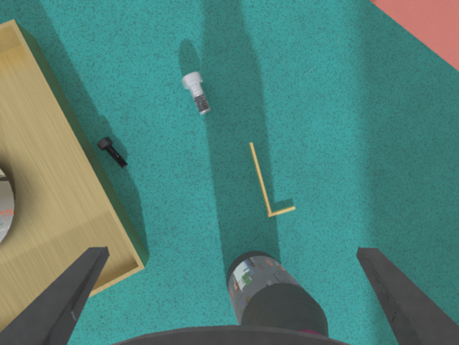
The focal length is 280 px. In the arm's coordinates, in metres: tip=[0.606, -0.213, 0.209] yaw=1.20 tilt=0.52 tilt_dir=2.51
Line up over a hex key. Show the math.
Hex key: pixel (263, 188)
Where the gripper would land: (210, 209)
Gap right in the image ≈ 0.044 m
Gap up in the image ≈ 0.017 m
Image right, in the arm's axes = (cos(yaw), sin(yaw)) = (cos(1.20), sin(1.20)) = (0.362, 0.932)
Image up, in the arm's axes = (-sin(yaw), cos(yaw)) = (-0.932, 0.362)
Move = gap right × image right + gap up × image up = 0.044 × (0.362, 0.932) + 0.017 × (-0.932, 0.362) = (0.000, 0.047) m
Target = tip + move = (0.606, -0.213) + (0.000, 0.047) = (0.606, -0.166) m
Length of the move = √(0.000² + 0.047²) = 0.047 m
Lined up before the move (within 0.02 m)? 0.047 ≥ 0.02, so no
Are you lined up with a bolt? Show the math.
Bolt: pixel (111, 151)
Where the gripper would land: (210, 209)
Gap right in the image ≈ -0.076 m
Gap up in the image ≈ 0.046 m
Image right, in the arm's axes = (cos(yaw), sin(yaw)) = (cos(1.20), sin(1.20)) = (0.362, 0.932)
Image up, in the arm's axes = (-sin(yaw), cos(yaw)) = (-0.932, 0.362)
Move = gap right × image right + gap up × image up = -0.076 × (0.362, 0.932) + 0.046 × (-0.932, 0.362) = (-0.070, -0.054) m
Target = tip + move = (0.606, -0.213) + (-0.070, -0.054) = (0.536, -0.267) m
Length of the move = √((-0.070)² + (-0.054)²) = 0.088 m
Lined up (within 0.02 m)? 0.088 ≥ 0.02, so no
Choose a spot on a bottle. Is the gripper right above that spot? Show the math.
Bottle: pixel (272, 296)
Where the gripper would land: (210, 209)
Gap right in the image ≈ 0.028 m
Gap up in the image ≈ -0.036 m
Image right, in the arm's axes = (cos(yaw), sin(yaw)) = (cos(1.20), sin(1.20)) = (0.362, 0.932)
Image up, in the arm's axes = (-sin(yaw), cos(yaw)) = (-0.932, 0.362)
Move = gap right × image right + gap up × image up = 0.028 × (0.362, 0.932) + (-0.036) × (-0.932, 0.362) = (0.044, 0.013) m
Target = tip + move = (0.606, -0.213) + (0.044, 0.013) = (0.650, -0.200) m
Length of the move = √(0.044² + 0.013²) = 0.046 m
Lined up (within 0.02 m)? 0.046 ≥ 0.02, so no
